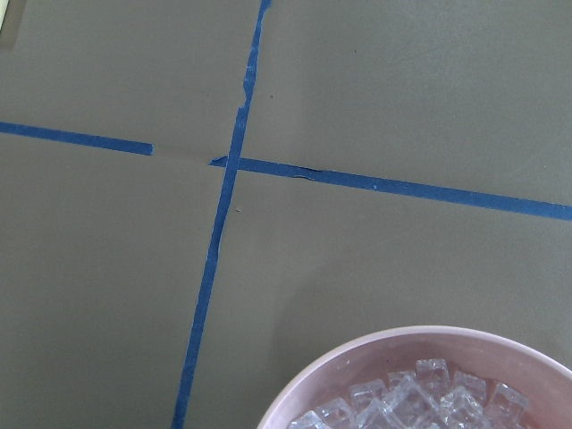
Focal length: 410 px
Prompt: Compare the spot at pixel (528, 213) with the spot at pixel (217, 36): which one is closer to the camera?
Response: spot at pixel (528, 213)

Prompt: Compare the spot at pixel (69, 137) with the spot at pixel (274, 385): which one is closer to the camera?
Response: spot at pixel (274, 385)

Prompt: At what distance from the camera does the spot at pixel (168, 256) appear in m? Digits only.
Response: 0.336

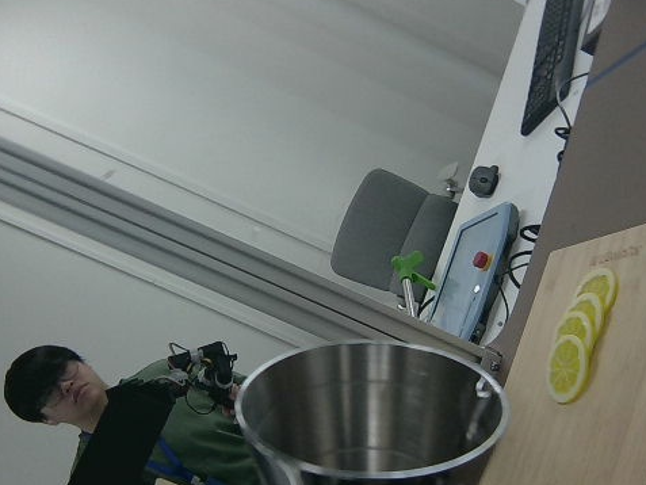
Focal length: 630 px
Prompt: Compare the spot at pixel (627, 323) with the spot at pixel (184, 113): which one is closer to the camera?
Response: spot at pixel (627, 323)

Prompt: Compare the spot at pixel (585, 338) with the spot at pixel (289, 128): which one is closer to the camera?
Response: spot at pixel (585, 338)

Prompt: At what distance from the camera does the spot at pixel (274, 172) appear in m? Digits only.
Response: 2.753

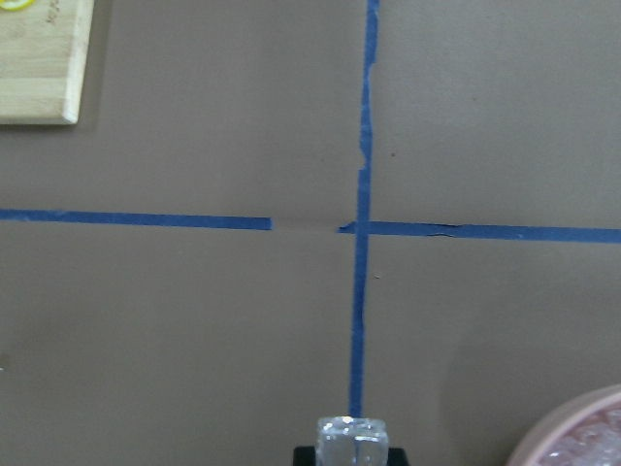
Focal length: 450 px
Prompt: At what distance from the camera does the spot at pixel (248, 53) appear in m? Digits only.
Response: 0.381

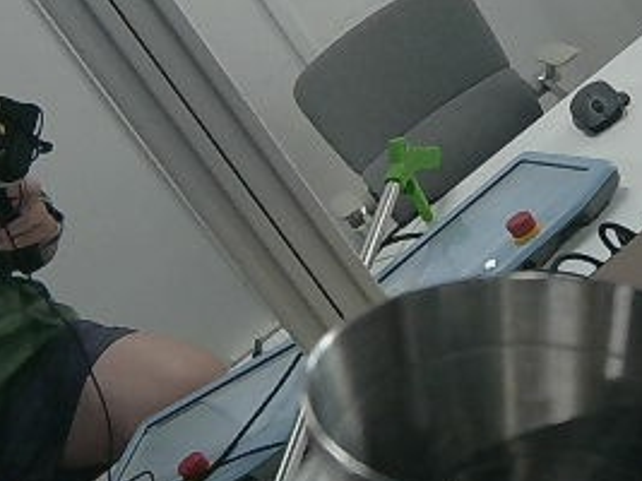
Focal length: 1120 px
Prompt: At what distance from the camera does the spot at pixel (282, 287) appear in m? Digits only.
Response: 0.683

